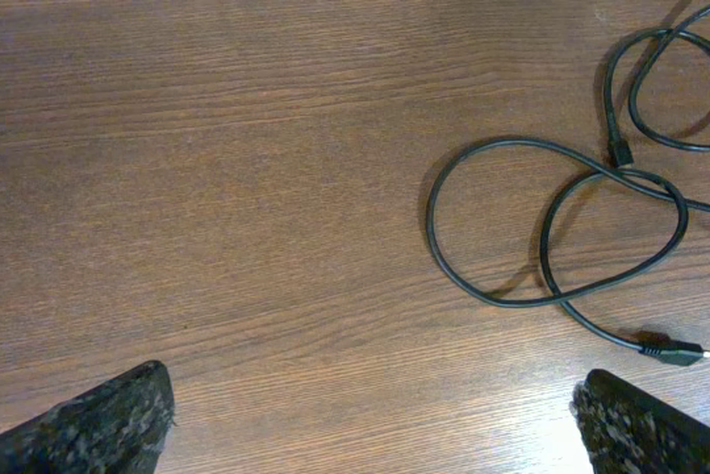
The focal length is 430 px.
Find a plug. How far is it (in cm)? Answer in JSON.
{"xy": [677, 353], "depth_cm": 31.9}
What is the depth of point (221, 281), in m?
0.299
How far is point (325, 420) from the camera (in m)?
0.295
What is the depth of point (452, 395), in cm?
30.6
